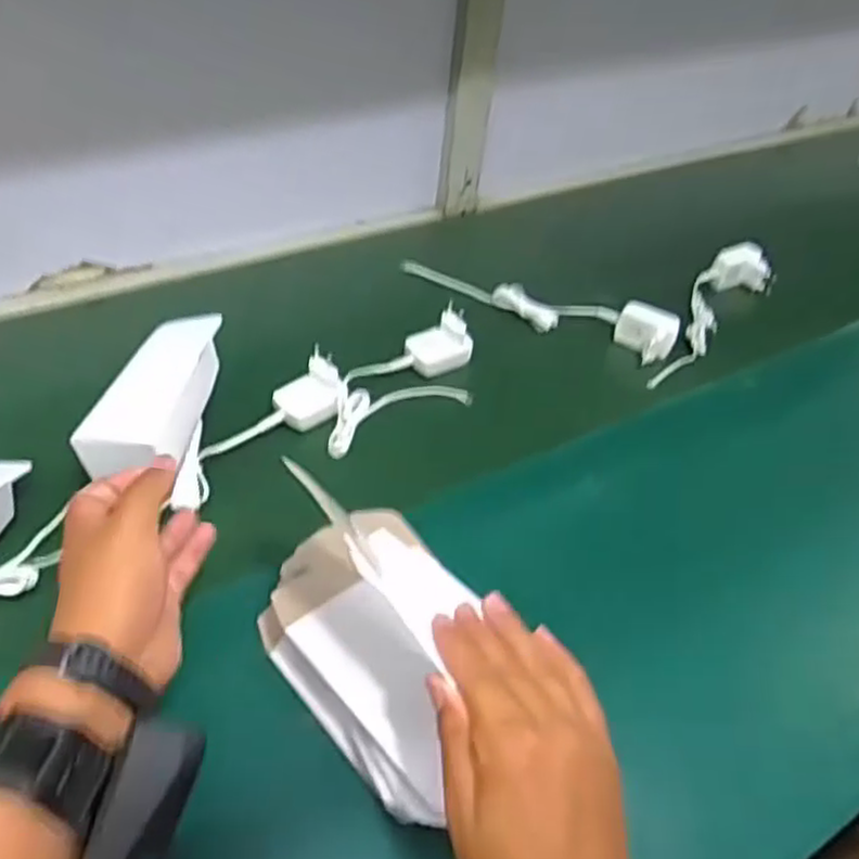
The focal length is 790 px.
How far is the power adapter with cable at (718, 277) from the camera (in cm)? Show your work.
Edges: (767, 259), (646, 387)
Physical span ≈ 19.4 cm
Span in pixels = √((767 − 646)² + (387 − 259)²) = 176 px
Distance from the camera = focal length × physical span ÷ span in pixels = 790 × 19.4 ÷ 176 = 87.1 cm
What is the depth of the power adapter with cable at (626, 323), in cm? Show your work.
Edges: (405, 260), (674, 346)
Physical span ≈ 30.6 cm
Span in pixels = √((674 − 405)² + (346 − 260)²) = 282 px
Distance from the camera = focal length × physical span ÷ span in pixels = 790 × 30.6 ÷ 282 = 85.7 cm
